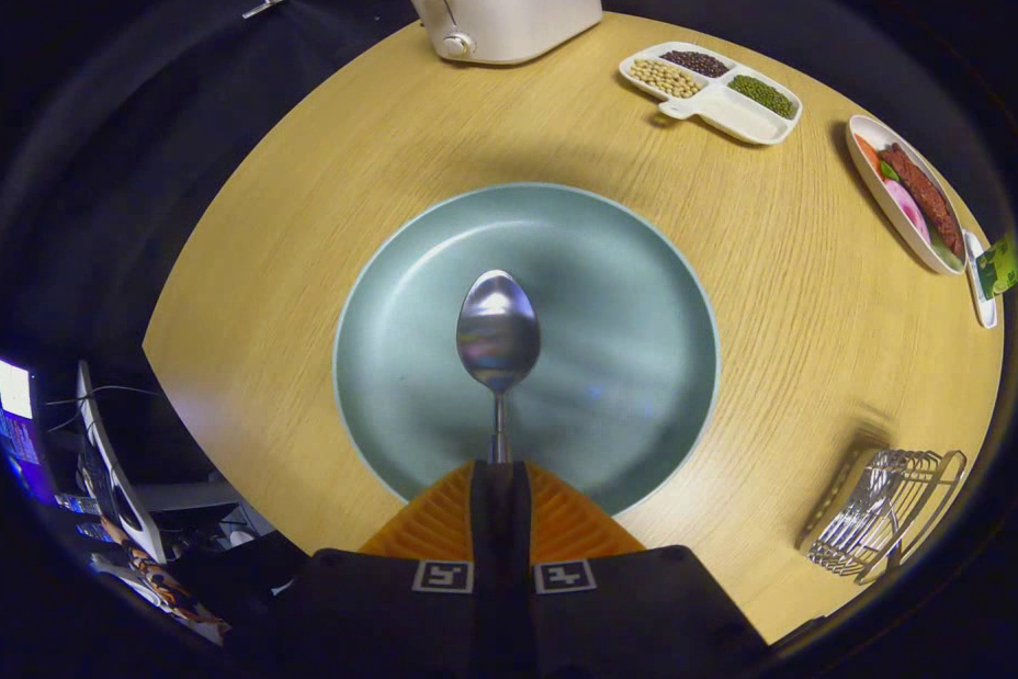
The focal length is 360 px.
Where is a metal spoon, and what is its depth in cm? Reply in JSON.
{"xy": [498, 326], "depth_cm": 16.0}
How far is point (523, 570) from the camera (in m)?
0.068
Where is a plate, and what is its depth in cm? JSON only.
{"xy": [614, 395], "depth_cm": 17.5}
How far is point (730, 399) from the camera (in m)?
0.166
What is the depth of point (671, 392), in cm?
16.7
